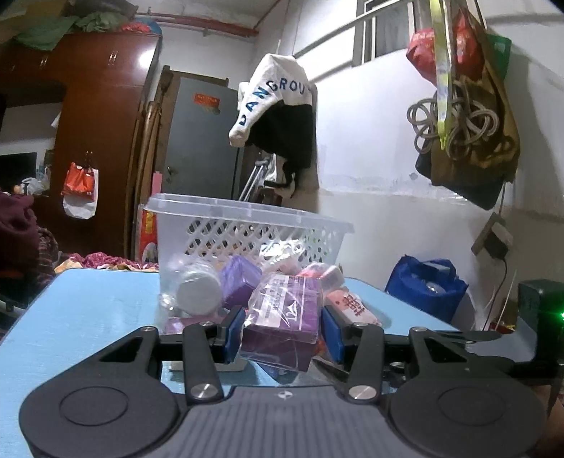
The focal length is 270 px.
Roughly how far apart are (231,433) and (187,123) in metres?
2.852

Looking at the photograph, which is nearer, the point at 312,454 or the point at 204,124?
the point at 312,454

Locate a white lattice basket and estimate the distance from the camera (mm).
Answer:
(247,226), 309 mm

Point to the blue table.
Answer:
[85,319]

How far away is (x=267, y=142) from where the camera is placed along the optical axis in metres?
1.366

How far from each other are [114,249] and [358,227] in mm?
2045

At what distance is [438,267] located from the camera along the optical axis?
75.0 cm

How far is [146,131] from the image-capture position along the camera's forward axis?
2333mm

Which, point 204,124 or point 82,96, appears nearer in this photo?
point 82,96

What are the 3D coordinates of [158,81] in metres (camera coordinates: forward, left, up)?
(2.407, 1.352, 1.660)

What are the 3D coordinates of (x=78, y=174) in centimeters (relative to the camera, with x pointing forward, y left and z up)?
(176.0, 172.2, 50.4)

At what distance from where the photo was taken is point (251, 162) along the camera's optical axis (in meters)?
2.617

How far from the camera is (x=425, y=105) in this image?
629 millimetres

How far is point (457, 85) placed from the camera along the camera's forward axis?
49.1 centimetres

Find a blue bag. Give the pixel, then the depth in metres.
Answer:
(425, 287), 0.691 metres

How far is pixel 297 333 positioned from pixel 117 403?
9.0 cm

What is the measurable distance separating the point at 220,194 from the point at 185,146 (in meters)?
0.648

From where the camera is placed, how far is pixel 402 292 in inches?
28.75

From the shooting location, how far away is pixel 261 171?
1.984 m

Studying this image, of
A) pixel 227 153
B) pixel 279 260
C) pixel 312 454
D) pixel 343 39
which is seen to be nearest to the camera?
pixel 312 454

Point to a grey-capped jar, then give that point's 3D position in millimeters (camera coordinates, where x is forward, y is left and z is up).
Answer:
(198, 290), at (213, 71, -51)

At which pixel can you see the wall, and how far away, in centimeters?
(372, 128), 108.6 centimeters
